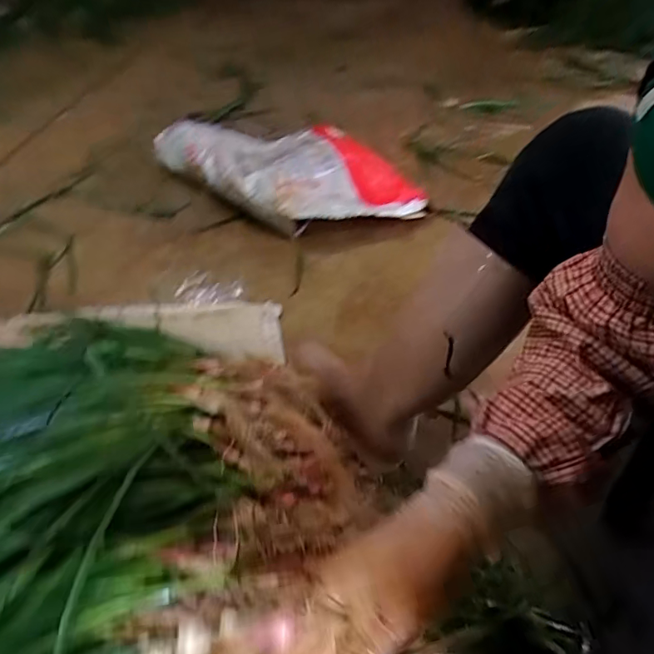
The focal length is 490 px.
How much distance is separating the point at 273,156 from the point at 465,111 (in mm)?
1117

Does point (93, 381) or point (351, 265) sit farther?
point (351, 265)

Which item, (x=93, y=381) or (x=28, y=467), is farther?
(x=93, y=381)

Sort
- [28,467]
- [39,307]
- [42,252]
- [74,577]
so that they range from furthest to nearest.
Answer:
1. [42,252]
2. [39,307]
3. [28,467]
4. [74,577]

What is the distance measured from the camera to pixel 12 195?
54.75 inches

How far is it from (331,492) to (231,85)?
6.300ft

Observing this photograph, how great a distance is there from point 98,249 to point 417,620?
3.321 feet

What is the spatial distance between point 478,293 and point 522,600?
330 mm

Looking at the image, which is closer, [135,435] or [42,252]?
[135,435]

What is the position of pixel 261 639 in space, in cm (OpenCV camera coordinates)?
(-3.4, 16.2, 25.4)

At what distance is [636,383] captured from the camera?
1.078ft

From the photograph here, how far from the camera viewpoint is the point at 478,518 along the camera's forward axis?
29.9 centimetres

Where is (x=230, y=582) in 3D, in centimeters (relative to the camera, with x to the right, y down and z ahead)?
(-8.9, 23.7, 45.5)

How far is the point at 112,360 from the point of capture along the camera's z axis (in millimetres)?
580

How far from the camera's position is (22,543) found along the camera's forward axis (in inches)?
16.62

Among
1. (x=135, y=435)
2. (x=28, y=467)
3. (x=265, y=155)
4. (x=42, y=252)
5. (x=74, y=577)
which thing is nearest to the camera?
(x=74, y=577)

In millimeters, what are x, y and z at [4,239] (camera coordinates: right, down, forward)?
(-635, -173, 967)

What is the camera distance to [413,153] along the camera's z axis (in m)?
1.604

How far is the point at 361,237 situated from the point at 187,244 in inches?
15.32

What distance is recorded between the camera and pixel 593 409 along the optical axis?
328mm

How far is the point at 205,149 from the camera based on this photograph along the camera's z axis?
121.1 centimetres

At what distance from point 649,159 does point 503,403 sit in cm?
17.2

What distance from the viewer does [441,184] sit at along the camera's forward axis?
4.459 ft
